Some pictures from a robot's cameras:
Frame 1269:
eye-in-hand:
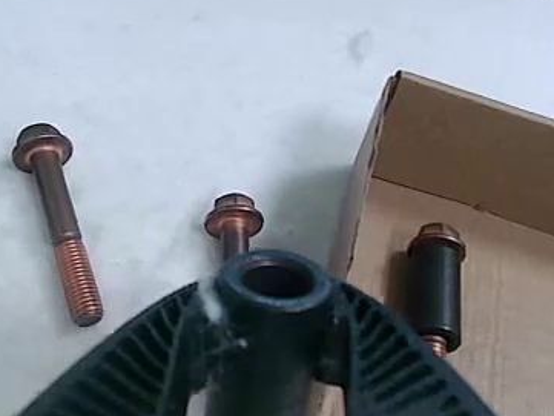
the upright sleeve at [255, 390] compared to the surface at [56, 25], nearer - The upright sleeve at [255, 390]
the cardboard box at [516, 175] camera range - 0.32 m
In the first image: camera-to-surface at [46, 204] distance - 0.28 m
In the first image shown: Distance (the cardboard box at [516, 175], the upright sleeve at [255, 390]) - 0.23 m
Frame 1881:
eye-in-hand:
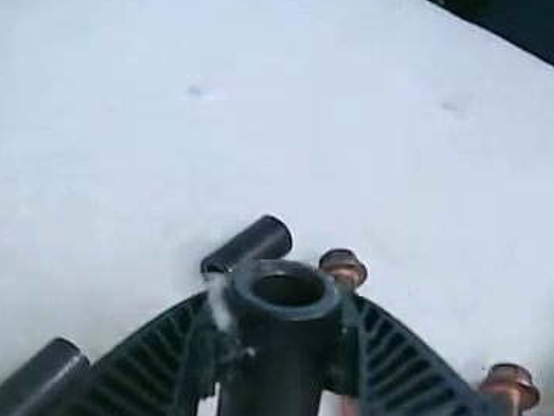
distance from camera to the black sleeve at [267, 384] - 0.12 m
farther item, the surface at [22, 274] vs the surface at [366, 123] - The surface at [366, 123]
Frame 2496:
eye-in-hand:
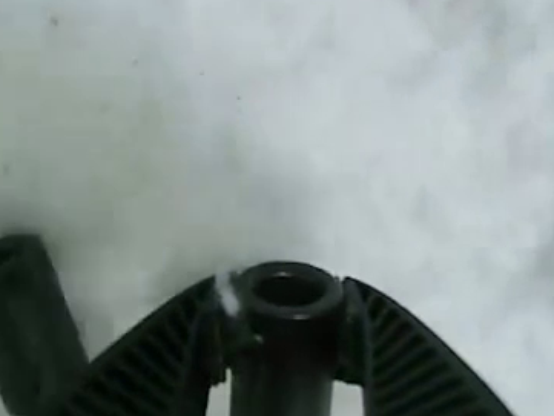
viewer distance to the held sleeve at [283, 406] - 0.12 m
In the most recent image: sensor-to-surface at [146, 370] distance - 0.11 m
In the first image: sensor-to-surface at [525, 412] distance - 0.28 m
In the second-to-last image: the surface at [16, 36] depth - 0.40 m
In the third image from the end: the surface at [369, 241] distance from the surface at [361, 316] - 0.20 m
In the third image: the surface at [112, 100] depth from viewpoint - 0.14 m
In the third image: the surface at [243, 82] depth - 0.14 m
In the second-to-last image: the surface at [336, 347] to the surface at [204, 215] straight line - 0.21 m
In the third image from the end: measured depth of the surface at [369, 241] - 0.32 m
